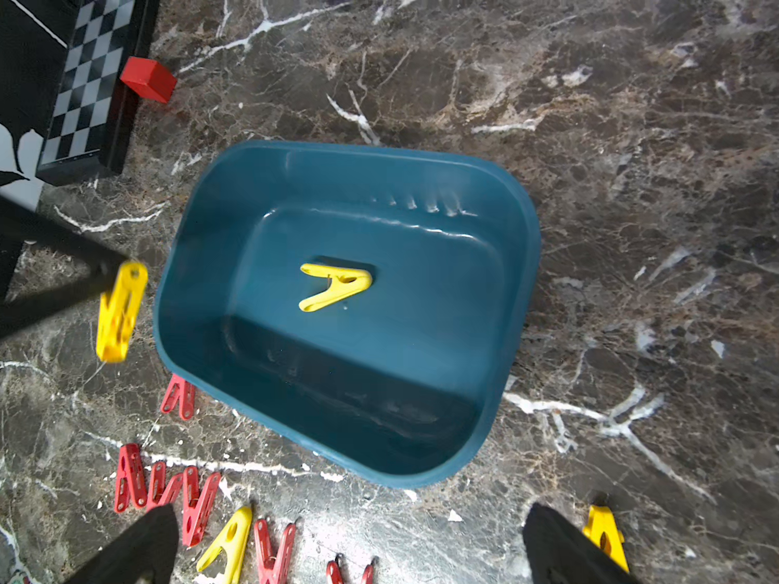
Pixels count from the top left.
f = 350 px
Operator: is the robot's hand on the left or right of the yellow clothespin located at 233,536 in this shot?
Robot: Right
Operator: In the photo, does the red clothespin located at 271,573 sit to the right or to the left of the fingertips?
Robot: Left
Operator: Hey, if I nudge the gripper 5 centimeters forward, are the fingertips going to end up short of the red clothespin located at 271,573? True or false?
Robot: True
